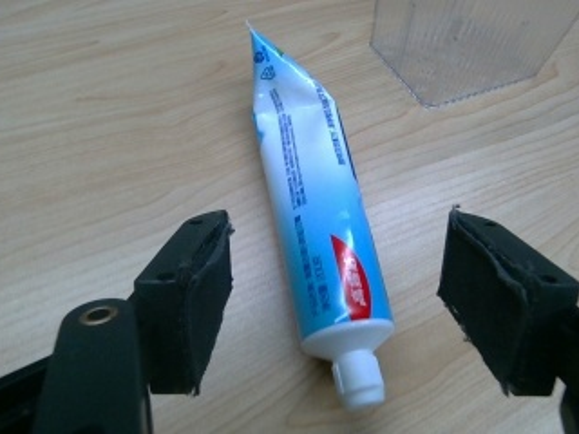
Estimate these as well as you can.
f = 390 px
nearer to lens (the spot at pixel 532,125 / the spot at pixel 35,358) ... spot at pixel 35,358
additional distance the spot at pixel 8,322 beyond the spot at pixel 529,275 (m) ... 0.106
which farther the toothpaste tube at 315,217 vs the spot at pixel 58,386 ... toothpaste tube at 315,217
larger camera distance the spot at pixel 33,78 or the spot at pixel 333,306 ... spot at pixel 33,78
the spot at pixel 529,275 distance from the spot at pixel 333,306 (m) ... 0.084
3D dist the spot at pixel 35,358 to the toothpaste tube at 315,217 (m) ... 0.132
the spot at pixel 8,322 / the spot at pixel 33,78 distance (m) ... 0.169
